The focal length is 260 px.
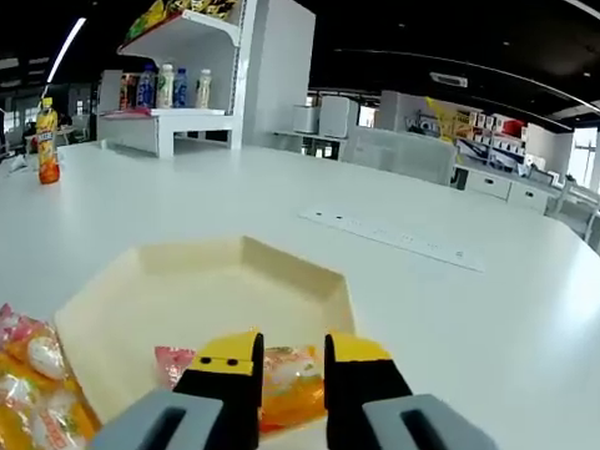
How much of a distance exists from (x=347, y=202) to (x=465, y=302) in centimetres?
32.5

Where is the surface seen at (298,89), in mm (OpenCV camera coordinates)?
(-8, -1723, 3022)

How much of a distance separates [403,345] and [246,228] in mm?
251

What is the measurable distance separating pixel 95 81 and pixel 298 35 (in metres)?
5.613

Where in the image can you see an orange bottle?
(46, 140)

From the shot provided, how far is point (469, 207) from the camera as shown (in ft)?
1.985

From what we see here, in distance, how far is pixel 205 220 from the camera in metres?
0.368

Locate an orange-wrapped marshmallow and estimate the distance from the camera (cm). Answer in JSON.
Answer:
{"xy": [290, 388], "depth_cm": 11.3}

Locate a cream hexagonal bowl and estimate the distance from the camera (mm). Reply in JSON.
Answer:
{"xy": [195, 294], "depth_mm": 211}

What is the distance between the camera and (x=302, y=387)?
113 millimetres

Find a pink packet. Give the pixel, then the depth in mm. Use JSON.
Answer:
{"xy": [172, 363], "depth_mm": 120}

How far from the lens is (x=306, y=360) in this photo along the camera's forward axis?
0.132m

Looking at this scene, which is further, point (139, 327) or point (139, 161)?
point (139, 161)

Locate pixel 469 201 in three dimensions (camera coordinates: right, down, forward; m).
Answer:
(0.519, -0.064, 0.681)

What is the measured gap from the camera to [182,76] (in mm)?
975

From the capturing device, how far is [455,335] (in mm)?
190

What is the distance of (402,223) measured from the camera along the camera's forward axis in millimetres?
437

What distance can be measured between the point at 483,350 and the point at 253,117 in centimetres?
274.6

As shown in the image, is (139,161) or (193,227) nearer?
(193,227)

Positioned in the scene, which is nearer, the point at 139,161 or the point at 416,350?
the point at 416,350

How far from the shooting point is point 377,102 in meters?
6.122
